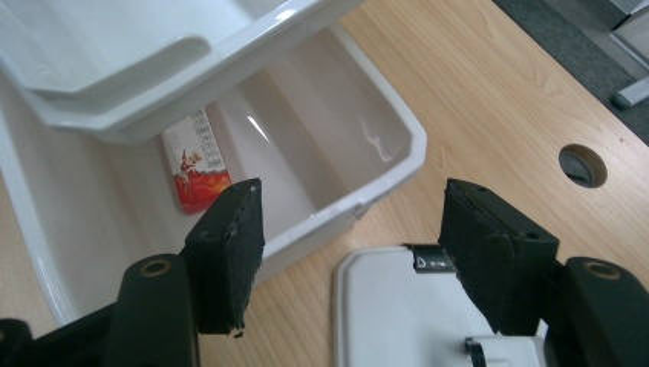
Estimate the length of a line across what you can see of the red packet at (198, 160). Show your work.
Real span ≈ 3.8 cm
Endpoints: (172, 170), (219, 153)
Apparent span = sqrt((219 - 172)^2 + (170 - 153)^2) = 50 px
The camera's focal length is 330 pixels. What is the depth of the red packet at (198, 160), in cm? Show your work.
Distance = focal length * real span / apparent span = 330 * 3.8 / 50 = 25.1 cm
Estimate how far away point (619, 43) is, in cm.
137.9
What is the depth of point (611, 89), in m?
1.27
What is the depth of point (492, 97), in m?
0.36
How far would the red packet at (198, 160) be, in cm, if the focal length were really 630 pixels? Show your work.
Distance = focal length * real span / apparent span = 630 * 3.8 / 50 = 47.9 cm
